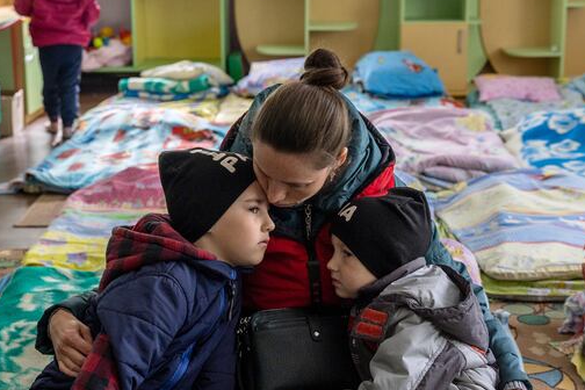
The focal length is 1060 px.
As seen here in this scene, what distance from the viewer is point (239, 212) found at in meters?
1.77

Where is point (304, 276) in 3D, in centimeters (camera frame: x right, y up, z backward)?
(2, -15, -193)

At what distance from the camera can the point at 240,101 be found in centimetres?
586

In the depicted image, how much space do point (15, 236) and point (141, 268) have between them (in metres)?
2.45

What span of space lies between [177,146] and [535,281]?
2.11m

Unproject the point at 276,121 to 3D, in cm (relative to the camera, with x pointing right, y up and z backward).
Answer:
(-3, 12, -176)

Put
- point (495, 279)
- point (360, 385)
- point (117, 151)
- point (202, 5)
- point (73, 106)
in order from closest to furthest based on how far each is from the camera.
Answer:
point (360, 385) < point (495, 279) < point (117, 151) < point (73, 106) < point (202, 5)

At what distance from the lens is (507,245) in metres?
3.37

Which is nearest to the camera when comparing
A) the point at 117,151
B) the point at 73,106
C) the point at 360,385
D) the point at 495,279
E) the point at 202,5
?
the point at 360,385

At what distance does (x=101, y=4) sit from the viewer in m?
7.32

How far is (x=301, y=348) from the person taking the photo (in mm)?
1828

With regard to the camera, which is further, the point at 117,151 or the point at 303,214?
the point at 117,151

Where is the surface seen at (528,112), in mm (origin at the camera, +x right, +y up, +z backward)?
(1254, 440, -5609)

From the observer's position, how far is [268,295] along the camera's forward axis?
75.9 inches

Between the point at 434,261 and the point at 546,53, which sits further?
the point at 546,53

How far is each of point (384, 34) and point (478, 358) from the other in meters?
4.91

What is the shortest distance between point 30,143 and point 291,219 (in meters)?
4.09

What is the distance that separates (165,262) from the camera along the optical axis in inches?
66.3

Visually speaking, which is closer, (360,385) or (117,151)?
(360,385)

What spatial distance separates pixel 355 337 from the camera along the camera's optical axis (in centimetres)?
179

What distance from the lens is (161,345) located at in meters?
1.61

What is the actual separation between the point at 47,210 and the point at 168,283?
275 centimetres

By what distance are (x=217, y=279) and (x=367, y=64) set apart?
433cm
